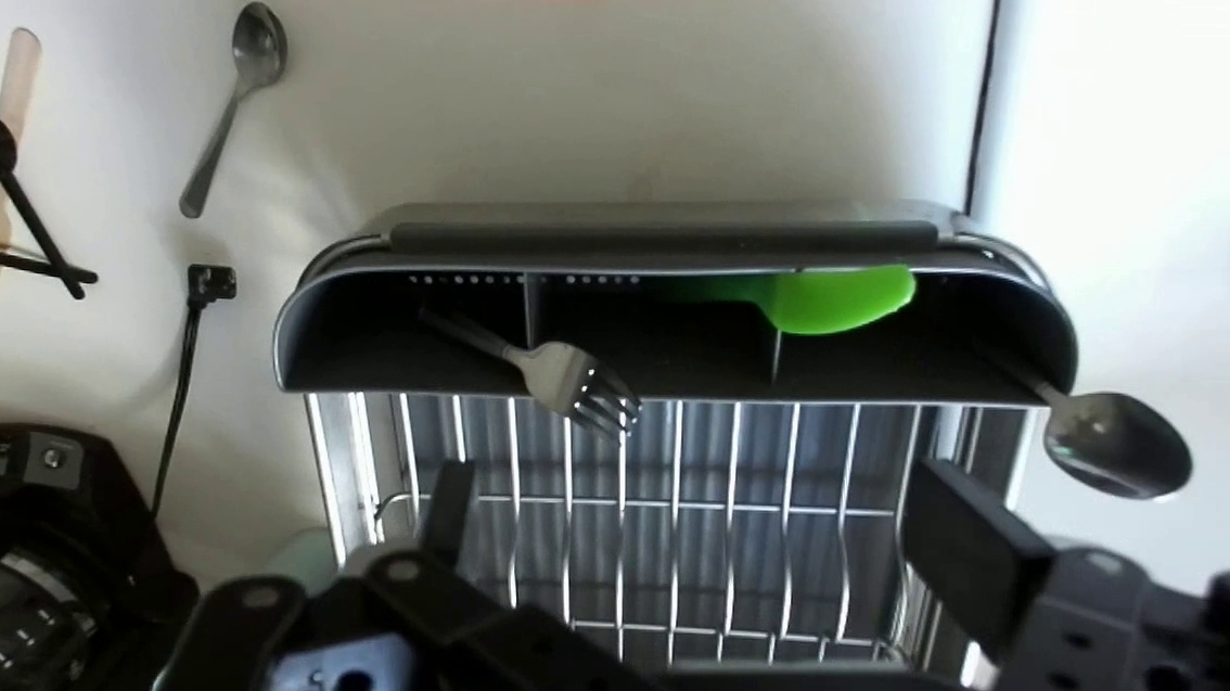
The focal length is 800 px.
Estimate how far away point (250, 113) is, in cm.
43.6
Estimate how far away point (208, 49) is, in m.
0.42
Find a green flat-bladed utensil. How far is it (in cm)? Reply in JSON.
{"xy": [843, 299], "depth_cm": 29.4}
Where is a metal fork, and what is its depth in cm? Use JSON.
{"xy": [563, 374], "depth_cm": 30.8}
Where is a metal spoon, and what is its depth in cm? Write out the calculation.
Position in the image: (1116, 443)
Endpoints: (1061, 468), (1090, 394)
Span in pixels = √((1090 − 1061)² + (468 − 394)²) = 79 px
Physical span ≈ 2.8 cm
Distance from the camera = focal length × physical span ÷ span in pixels = 800 × 2.8 ÷ 79 = 28.4 cm
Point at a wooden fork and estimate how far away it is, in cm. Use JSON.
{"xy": [8, 104], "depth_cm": 44.9}
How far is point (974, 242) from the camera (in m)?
0.30
